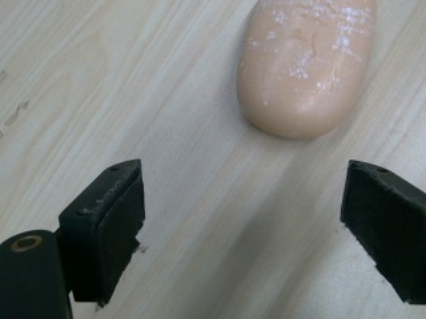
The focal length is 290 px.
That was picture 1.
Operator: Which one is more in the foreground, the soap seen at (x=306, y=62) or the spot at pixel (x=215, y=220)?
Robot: the soap seen at (x=306, y=62)
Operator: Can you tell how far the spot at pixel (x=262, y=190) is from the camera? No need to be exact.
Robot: 14 cm
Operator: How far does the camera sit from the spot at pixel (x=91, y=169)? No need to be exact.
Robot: 16 cm
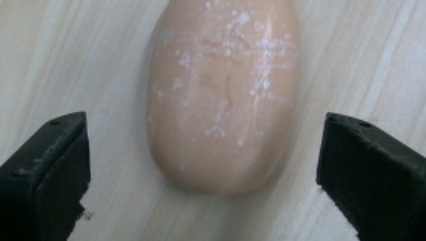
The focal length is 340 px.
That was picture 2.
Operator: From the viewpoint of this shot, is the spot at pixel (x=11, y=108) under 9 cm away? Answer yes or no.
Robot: no
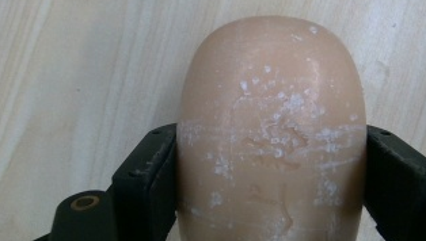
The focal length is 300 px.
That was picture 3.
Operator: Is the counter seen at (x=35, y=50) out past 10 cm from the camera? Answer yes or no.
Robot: yes
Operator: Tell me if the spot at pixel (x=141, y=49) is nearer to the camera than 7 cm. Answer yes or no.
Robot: no
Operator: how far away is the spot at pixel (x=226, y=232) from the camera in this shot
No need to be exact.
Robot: 7 cm
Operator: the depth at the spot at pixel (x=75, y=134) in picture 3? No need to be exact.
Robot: 14 cm
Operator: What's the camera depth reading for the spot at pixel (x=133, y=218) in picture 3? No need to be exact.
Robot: 7 cm
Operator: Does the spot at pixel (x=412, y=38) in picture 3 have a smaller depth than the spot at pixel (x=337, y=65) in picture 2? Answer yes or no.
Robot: yes
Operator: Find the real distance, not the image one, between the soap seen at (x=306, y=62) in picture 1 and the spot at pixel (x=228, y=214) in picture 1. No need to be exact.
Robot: 8 cm
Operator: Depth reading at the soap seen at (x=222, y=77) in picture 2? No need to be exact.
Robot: 12 cm
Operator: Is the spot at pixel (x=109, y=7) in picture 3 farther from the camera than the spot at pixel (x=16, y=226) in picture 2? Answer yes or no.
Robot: yes
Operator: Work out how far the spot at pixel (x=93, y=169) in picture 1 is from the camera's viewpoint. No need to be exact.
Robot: 16 cm
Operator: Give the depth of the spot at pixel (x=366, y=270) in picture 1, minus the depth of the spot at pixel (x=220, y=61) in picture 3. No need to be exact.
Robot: 5 cm
